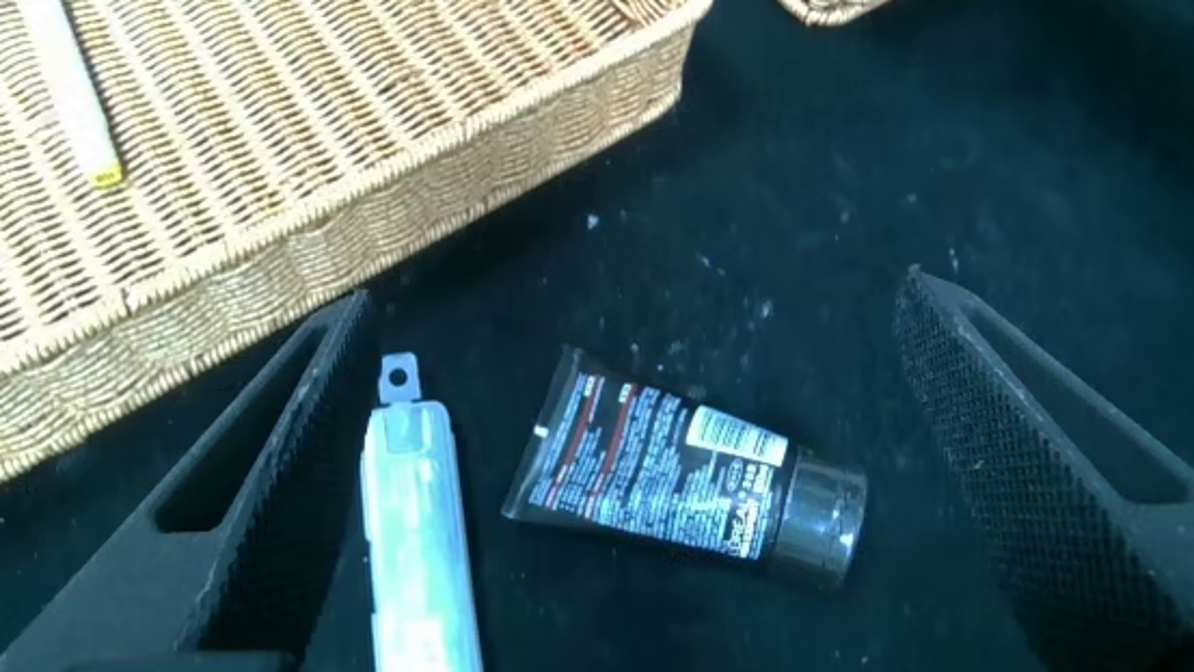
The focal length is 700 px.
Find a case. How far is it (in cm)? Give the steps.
Location: (422, 569)
Edge pixels: (367, 540), (466, 528)
Size in pixels = √((466 - 367)² + (540 - 528)²) = 100 px
Actual size ≈ 3.7 cm
Depth = focal length · actual size / size in pixels = 700 · 3.7 / 100 = 25.9 cm
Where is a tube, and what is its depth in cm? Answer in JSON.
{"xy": [672, 480], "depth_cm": 25.9}
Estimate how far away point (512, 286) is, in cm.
31.6
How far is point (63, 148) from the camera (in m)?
0.32
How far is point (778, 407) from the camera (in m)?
0.30
